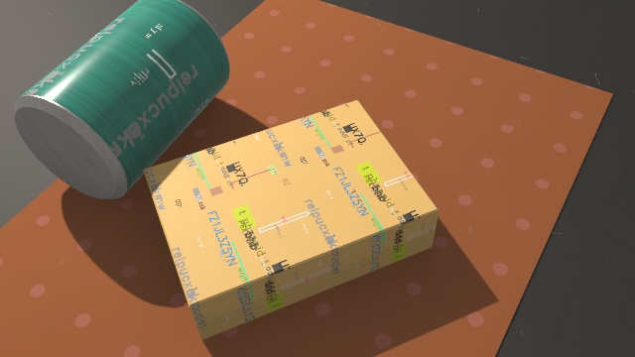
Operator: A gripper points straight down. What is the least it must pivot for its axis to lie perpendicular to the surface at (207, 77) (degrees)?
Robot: 85°
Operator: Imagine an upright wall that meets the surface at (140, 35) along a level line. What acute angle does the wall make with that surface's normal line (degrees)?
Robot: 13°
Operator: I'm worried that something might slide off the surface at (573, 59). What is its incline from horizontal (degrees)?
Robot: 0°
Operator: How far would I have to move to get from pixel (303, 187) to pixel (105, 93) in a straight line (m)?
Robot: 0.113 m
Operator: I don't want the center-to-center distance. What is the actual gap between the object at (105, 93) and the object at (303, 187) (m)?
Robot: 0.005 m
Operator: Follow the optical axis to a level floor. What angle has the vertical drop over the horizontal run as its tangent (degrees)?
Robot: 49°
